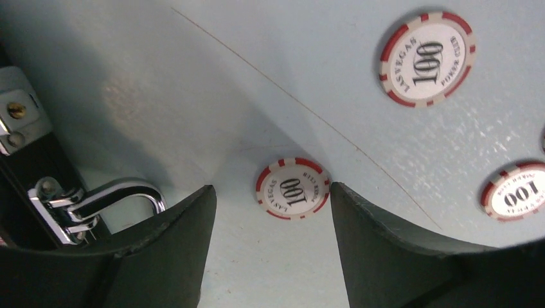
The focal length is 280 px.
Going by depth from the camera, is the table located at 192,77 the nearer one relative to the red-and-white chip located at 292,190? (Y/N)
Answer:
Y
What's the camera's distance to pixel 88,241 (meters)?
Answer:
0.135
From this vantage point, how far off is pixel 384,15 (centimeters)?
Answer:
11.1
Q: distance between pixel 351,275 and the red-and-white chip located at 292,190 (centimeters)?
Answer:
5.7
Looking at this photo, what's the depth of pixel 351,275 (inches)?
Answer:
4.2
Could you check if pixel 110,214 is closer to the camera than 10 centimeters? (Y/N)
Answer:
N
